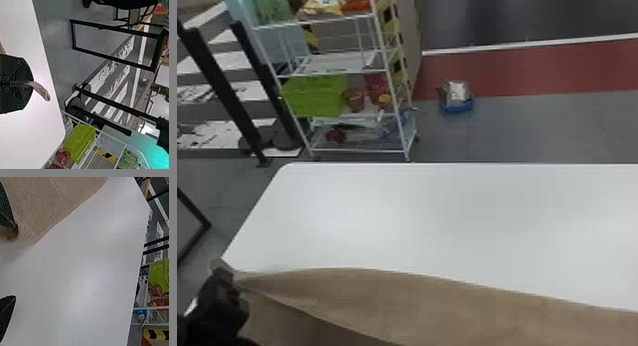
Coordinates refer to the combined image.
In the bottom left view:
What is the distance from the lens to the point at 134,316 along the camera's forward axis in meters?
1.717

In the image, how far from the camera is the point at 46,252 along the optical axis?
30.0cm

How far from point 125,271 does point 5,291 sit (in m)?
0.384

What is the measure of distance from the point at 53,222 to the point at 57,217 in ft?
0.070

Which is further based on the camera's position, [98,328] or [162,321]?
[162,321]

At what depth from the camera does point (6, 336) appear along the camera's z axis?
0.209 m

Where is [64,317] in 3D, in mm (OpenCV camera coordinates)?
(-39, 107, 291)

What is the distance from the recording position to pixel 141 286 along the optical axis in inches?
84.05

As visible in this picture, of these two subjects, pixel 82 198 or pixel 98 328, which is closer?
pixel 98 328

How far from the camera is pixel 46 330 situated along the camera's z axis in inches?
10.10

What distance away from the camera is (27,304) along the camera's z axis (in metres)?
0.243

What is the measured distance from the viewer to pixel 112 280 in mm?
447

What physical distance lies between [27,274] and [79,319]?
0.144m

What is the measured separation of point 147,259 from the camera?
119.52 inches

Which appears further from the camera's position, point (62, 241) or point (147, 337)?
point (147, 337)

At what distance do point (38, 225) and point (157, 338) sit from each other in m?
2.263

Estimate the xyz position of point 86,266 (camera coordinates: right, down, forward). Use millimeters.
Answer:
(3, 11, 377)

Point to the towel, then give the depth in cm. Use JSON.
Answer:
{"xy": [45, 209], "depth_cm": 32.2}
